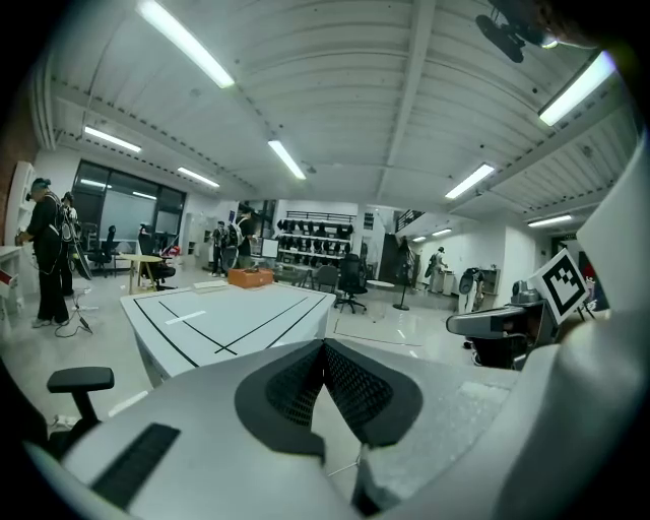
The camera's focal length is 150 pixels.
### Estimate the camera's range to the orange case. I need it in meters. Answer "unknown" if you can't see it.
0.8m

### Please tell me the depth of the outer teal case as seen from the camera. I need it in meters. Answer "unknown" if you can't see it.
unknown

